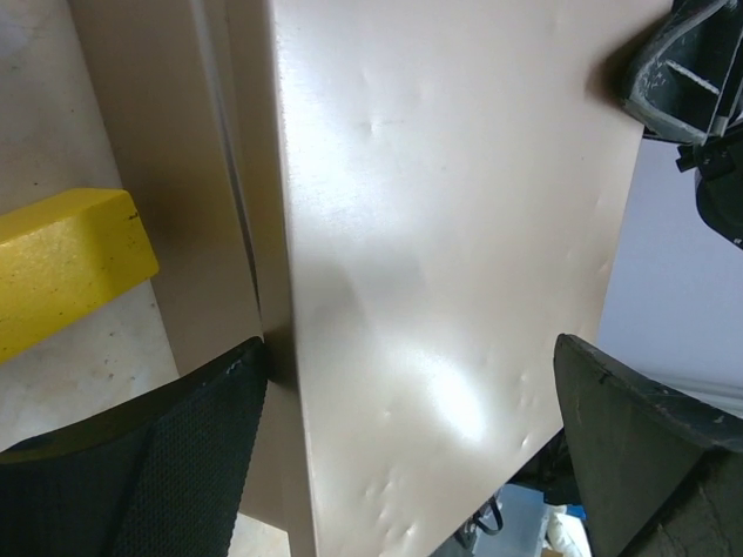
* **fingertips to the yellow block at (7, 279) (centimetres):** 10.0
